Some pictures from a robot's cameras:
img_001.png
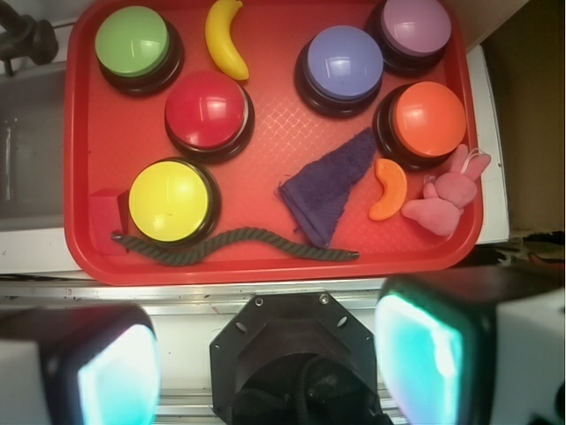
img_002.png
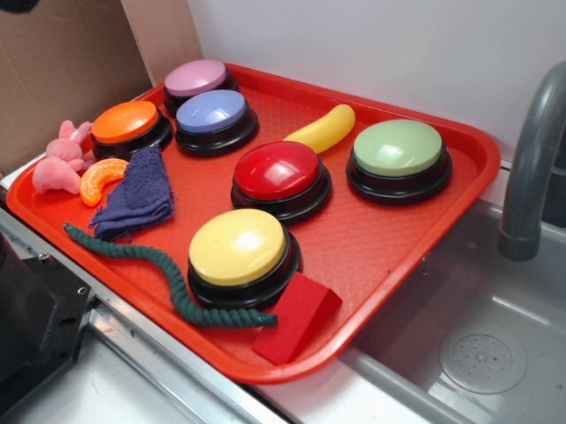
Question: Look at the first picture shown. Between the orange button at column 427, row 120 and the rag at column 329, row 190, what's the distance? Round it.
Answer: 11 cm

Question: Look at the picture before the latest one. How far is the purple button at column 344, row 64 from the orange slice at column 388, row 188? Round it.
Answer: 12 cm

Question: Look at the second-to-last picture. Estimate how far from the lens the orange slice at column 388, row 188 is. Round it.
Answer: 28 cm

